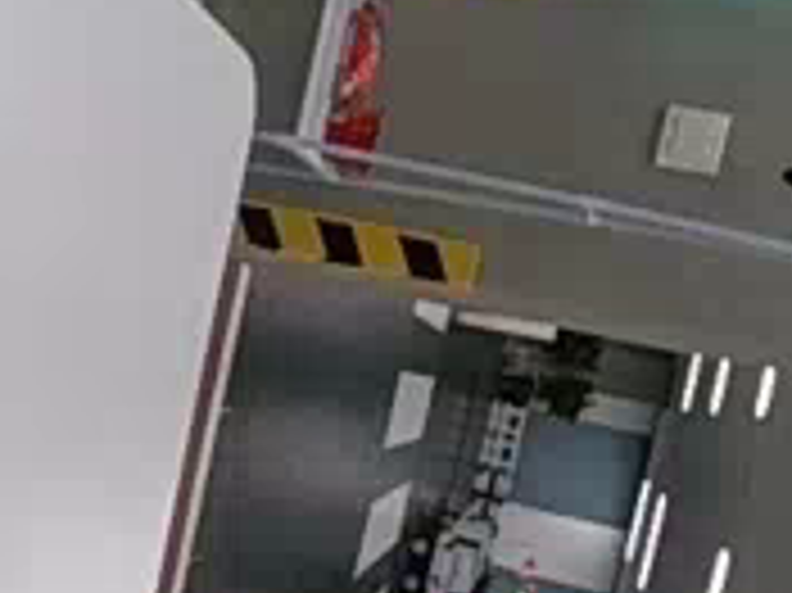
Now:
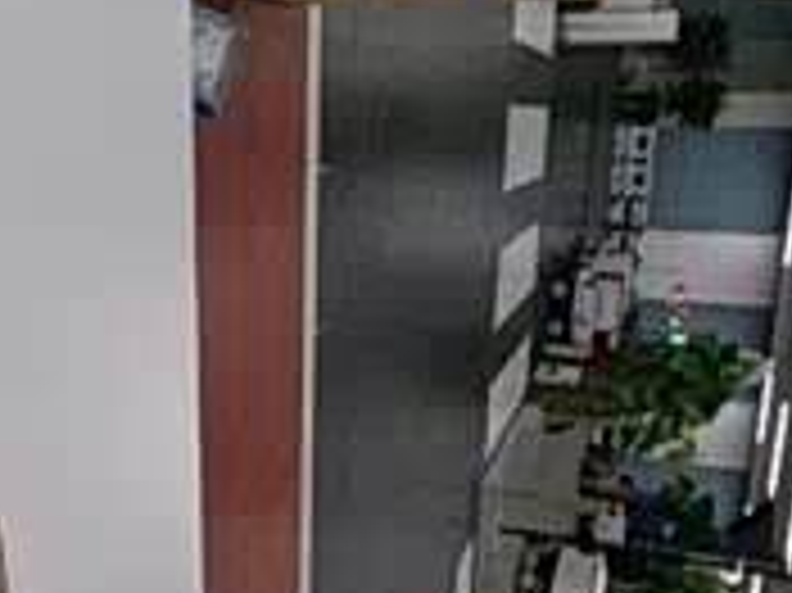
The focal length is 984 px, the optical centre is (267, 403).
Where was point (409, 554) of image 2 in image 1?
out of view
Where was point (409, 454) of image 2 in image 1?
out of view
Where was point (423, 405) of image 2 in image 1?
out of view
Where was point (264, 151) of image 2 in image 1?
hidden
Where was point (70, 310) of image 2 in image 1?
out of view
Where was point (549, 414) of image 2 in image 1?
out of view
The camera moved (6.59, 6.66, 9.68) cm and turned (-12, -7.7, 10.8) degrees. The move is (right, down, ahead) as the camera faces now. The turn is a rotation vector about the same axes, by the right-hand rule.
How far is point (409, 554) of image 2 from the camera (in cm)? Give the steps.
Match in image 1: out of view, so can't triangulate
Depth ≈ 499.7 cm
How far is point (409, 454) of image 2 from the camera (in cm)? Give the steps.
Match in image 1: out of view, so can't triangulate
Depth ≈ 476.4 cm
